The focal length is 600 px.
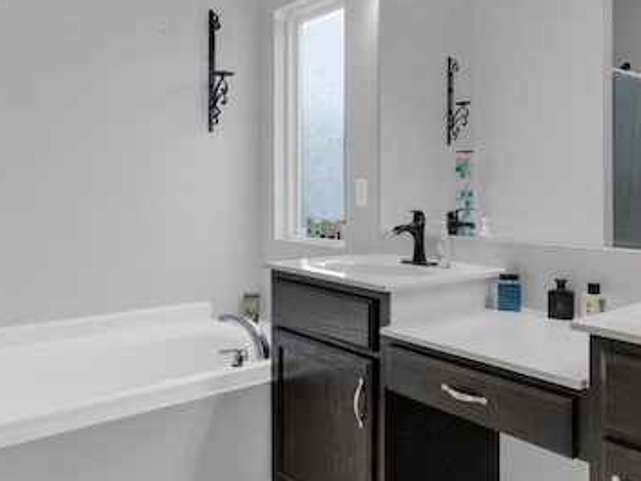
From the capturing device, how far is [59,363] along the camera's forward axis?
2418 mm

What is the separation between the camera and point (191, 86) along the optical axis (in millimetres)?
2798

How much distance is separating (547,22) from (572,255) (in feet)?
2.35

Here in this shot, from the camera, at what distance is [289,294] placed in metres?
2.12

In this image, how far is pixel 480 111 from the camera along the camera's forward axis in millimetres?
2005

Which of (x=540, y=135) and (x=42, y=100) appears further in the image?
(x=42, y=100)

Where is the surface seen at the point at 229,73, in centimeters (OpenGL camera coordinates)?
(-44, 81, -281)

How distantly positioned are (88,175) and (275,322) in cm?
107

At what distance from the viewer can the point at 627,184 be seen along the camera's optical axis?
1.67 metres

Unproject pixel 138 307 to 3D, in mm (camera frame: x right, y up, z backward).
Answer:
(-830, -301, -2739)

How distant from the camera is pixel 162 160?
274 cm

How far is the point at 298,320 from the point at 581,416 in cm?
102

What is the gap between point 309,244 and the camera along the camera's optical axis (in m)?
2.78

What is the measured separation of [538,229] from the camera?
1883 mm

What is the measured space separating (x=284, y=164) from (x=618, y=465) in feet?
6.92

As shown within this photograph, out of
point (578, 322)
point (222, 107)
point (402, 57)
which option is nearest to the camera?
point (578, 322)

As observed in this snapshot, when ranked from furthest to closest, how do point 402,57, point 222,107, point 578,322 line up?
point 222,107 → point 402,57 → point 578,322

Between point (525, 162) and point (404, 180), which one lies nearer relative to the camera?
point (525, 162)

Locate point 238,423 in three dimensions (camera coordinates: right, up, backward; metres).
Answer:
(-0.30, -0.67, -2.25)

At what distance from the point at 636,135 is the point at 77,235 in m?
2.13

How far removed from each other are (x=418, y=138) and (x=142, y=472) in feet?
5.00

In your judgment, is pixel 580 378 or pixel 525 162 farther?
pixel 525 162

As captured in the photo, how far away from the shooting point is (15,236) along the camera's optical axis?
238cm
